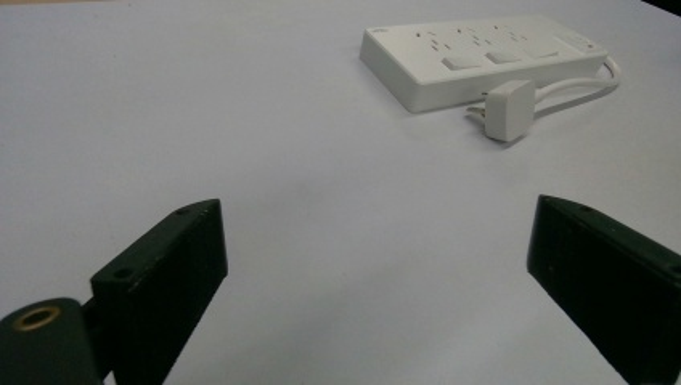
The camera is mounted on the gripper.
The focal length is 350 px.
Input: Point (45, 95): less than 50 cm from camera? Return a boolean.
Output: True
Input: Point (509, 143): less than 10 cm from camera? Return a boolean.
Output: False
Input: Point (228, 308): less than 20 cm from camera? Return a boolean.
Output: True
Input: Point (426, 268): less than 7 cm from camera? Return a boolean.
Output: False
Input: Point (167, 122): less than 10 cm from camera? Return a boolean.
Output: False
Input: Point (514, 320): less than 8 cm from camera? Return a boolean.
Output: False
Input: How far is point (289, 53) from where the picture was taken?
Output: Around 29.4 cm.
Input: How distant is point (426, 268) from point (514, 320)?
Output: Around 4.4 cm.
